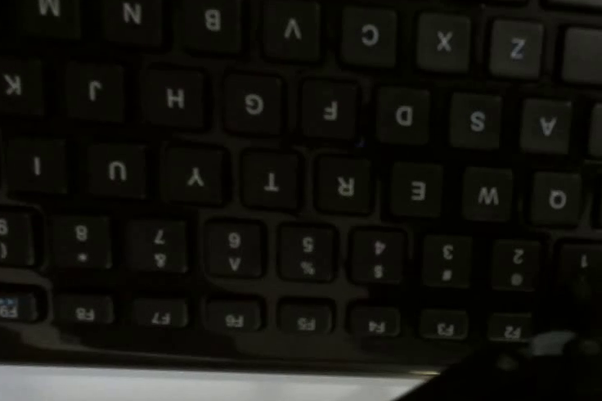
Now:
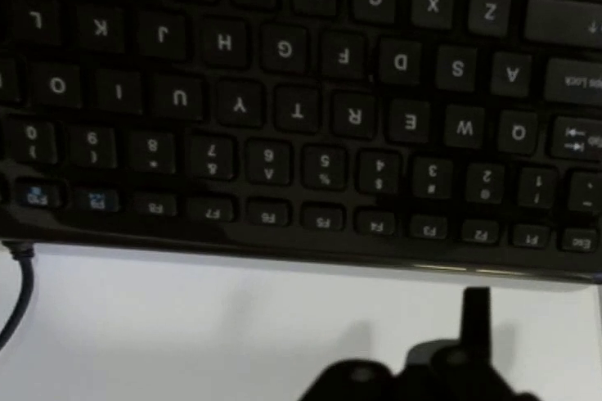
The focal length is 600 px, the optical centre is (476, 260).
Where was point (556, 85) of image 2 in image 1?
out of view
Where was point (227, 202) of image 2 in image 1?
[181, 303]
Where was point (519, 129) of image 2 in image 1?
[558, 195]
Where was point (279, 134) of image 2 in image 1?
[248, 213]
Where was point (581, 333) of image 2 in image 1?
out of view
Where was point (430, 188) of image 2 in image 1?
[445, 274]
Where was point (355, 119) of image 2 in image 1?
[346, 191]
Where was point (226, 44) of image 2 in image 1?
[177, 101]
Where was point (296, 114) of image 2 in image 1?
[270, 187]
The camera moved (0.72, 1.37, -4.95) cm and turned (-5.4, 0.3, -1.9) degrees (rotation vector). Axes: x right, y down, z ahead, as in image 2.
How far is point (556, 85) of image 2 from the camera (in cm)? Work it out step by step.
Same point in image 1: out of view, so can't triangulate
Depth ≈ 20.6 cm
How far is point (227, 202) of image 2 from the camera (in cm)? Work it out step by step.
Same point in image 1: (181, 303)
Lens distortion: small
Corrected for the turn = (181, 303) rotated by (5.4, -0.3, 1.9) degrees = (177, 237)
Parallax in x = 177 - 227 = -50 px
Pixels from centre = 177 - 476 = -299 px
Depth = (focal length * move right - pixels from centre * move ahead) / parallax = (600 * 0.72 - (-299) * (-4.95)) / (-50) = (432 - 1480.05) / (-50) = -1048.05 / (-50) = 21.0 cm
